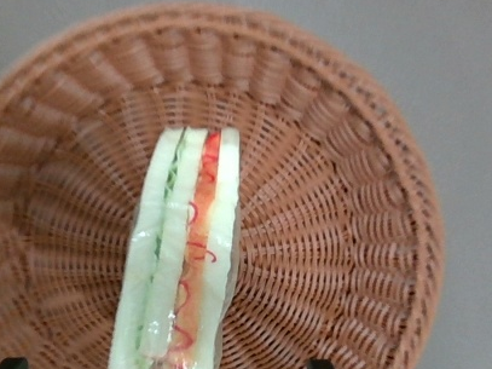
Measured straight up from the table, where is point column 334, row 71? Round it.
Its height is 6 cm.
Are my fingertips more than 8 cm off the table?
Yes.
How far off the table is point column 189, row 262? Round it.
Its height is 11 cm.
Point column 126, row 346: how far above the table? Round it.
It's 13 cm up.
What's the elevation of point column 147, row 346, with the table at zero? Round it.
Its height is 13 cm.
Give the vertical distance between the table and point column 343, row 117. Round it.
It's 4 cm up.
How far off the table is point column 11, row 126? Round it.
It's 4 cm up.
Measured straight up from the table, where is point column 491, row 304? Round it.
It's 0 cm up.
